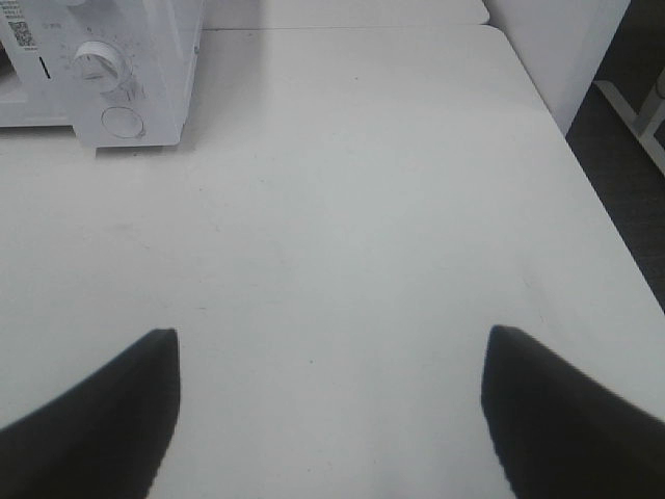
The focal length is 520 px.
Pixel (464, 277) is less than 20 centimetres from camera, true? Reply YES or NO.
NO

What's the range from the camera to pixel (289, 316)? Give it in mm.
404 millimetres

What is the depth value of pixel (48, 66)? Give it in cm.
43.7 centimetres

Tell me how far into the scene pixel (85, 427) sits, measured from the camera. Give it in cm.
7.7 centimetres

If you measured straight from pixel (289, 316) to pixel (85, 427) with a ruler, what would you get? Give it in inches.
13.0 inches

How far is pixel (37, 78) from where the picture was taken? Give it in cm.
44.6 centimetres

